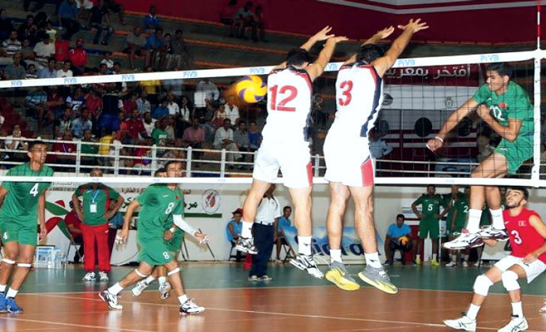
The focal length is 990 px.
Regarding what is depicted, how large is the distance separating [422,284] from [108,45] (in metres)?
14.9

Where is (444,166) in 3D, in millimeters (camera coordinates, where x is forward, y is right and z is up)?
(31641, 5483, -13)

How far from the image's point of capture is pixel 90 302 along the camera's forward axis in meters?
16.2

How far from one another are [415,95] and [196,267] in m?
8.36

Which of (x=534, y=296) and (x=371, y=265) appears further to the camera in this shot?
(x=534, y=296)

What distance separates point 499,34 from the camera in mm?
40344

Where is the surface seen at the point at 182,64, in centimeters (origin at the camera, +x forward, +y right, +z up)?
(3231, -296, 333)

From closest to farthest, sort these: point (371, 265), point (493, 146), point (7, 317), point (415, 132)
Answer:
point (371, 265), point (7, 317), point (493, 146), point (415, 132)

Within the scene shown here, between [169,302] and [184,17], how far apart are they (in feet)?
68.6

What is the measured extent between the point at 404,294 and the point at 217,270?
6.76 metres

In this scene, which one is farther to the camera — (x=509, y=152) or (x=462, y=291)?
(x=462, y=291)

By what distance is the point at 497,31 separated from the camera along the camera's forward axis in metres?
40.4

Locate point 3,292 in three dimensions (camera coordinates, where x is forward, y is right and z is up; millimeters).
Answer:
(14594, -3977, -1872)

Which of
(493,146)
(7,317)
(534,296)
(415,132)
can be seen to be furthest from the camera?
(415,132)

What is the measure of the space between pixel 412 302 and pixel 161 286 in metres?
4.41

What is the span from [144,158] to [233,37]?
14.7m

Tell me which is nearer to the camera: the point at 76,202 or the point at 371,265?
the point at 371,265

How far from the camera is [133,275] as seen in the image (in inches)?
604

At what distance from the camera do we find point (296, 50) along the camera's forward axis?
11.1 metres

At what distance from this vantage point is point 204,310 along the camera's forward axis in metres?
15.4

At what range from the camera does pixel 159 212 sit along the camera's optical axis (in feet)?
51.0

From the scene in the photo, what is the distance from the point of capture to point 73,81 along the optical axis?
1399 cm

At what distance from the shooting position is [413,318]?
14.7m
